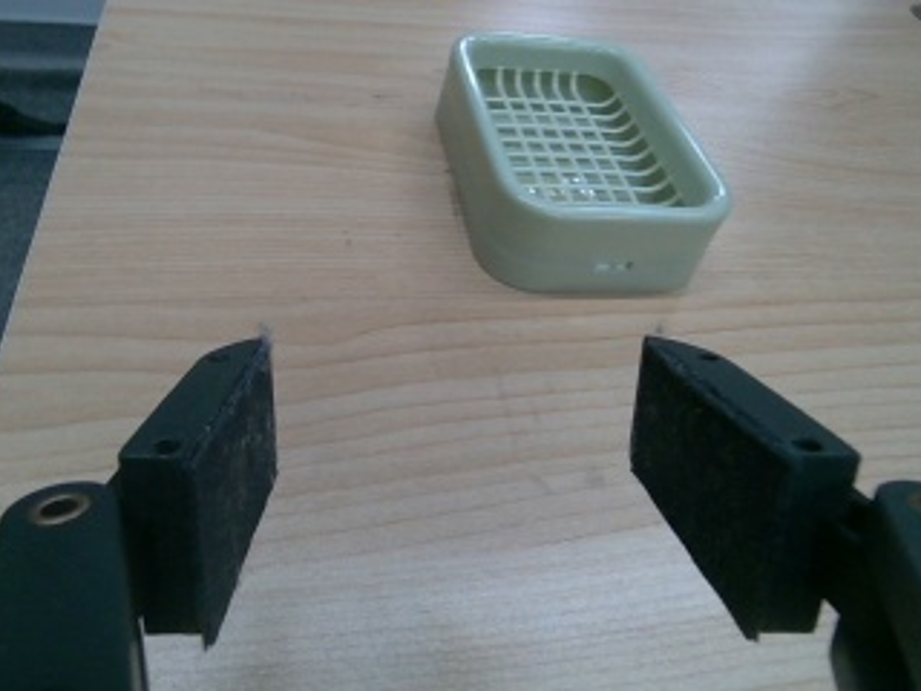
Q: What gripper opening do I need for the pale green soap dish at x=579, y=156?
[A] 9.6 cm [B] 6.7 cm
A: [A]
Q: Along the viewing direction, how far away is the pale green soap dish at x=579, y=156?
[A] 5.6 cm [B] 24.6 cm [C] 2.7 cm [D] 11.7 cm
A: [B]
